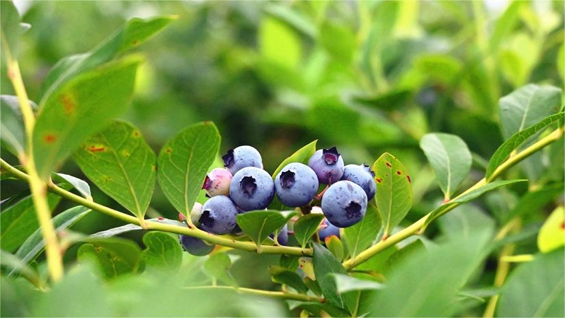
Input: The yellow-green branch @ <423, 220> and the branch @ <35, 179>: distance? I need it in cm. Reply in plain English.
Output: The yellow-green branch @ <423, 220> and the branch @ <35, 179> sit about 12.6 cm from each other.
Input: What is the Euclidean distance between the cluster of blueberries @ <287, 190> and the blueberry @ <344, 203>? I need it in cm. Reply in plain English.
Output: Going straight from the cluster of blueberries @ <287, 190> to the blueberry @ <344, 203> covers 1.8 cm.
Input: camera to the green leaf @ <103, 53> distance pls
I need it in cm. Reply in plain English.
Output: The green leaf @ <103, 53> appears at a camera distance of 30.1 cm.
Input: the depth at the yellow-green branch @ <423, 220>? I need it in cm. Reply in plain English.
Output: The yellow-green branch @ <423, 220> has a depth from the camera of 32.3 cm.
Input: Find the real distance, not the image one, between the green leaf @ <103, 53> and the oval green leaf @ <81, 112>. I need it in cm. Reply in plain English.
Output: From the green leaf @ <103, 53> to the oval green leaf @ <81, 112> it is 3.5 cm.
